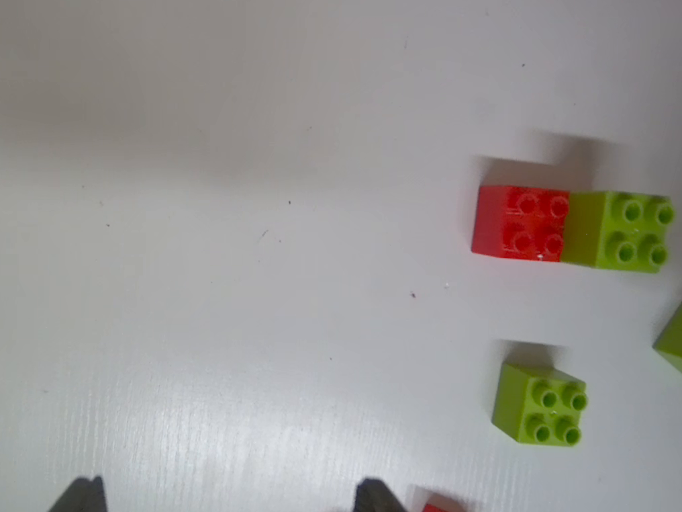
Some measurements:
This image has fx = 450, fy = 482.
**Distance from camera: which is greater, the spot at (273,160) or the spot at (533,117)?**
The spot at (533,117).

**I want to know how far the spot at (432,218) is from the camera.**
24.1 centimeters.

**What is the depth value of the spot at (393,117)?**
22.7 centimeters.

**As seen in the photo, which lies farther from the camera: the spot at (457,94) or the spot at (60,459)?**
The spot at (457,94).

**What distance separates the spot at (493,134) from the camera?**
24.7 centimeters.

